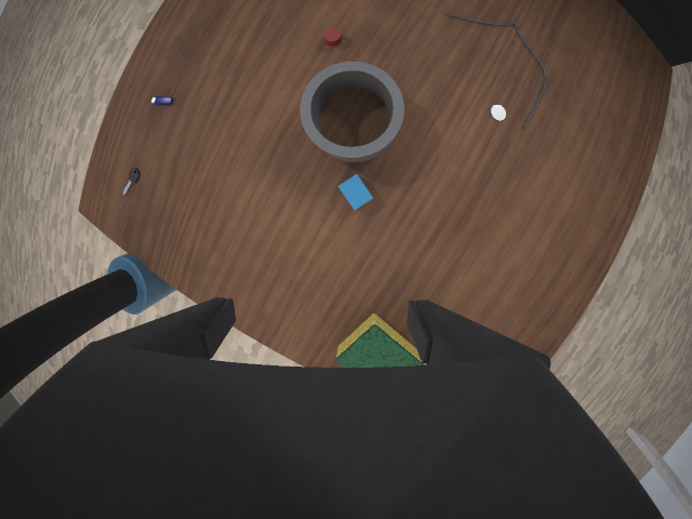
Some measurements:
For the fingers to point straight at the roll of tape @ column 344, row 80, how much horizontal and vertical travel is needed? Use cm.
Right by 1.1 cm and up by 15.4 cm.
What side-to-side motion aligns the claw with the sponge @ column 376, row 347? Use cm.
Right by 4.7 cm.
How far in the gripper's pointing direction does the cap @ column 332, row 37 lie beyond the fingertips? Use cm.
20.2 cm.
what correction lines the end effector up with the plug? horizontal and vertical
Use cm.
Left by 22.3 cm and up by 16.8 cm.
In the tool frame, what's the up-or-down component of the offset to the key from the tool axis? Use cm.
Up by 7.2 cm.
